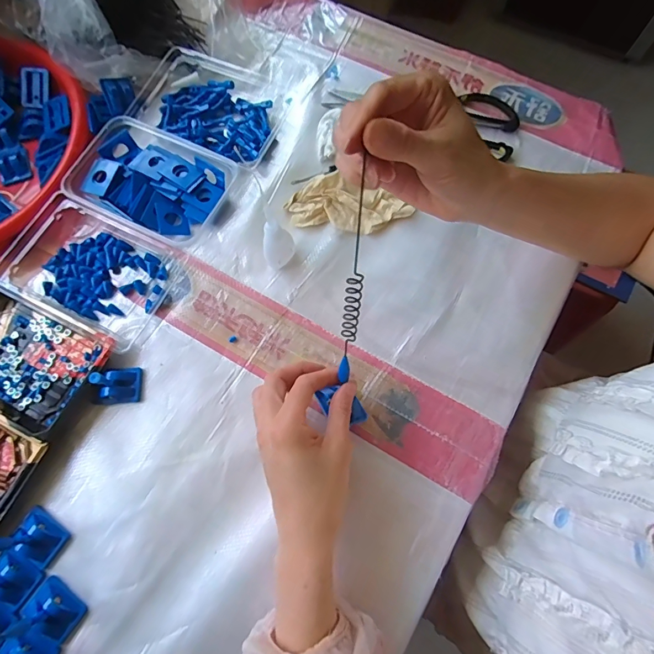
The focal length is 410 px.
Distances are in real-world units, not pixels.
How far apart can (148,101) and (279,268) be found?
0.973 ft

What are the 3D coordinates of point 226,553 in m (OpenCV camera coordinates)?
(-0.088, 0.197, 0.353)

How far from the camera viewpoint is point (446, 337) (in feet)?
1.32

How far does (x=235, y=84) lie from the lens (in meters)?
0.49

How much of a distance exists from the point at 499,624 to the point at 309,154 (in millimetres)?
491

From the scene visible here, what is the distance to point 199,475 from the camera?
37.2cm

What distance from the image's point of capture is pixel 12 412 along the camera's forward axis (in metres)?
0.39

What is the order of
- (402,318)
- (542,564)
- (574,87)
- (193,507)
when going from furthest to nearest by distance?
(574,87)
(402,318)
(193,507)
(542,564)

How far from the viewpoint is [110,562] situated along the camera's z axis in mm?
355

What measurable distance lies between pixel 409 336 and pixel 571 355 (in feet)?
2.38

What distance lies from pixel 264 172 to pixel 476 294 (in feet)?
0.91

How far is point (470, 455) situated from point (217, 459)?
0.762 ft

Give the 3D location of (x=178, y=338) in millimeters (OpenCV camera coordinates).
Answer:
(-152, 12, 415)

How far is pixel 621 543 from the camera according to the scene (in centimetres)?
25.9

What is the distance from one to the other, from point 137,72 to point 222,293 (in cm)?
31.1

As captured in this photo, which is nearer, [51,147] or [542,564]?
[542,564]

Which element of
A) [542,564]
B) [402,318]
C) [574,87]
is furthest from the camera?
[574,87]

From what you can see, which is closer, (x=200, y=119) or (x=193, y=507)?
(x=193, y=507)

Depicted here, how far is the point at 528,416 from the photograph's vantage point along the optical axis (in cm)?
42.3

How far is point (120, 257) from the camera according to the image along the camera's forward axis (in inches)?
17.30

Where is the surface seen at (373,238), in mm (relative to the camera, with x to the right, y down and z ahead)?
(50, -96, 438)

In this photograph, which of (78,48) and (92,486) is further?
(78,48)

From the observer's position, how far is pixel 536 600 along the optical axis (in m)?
0.30
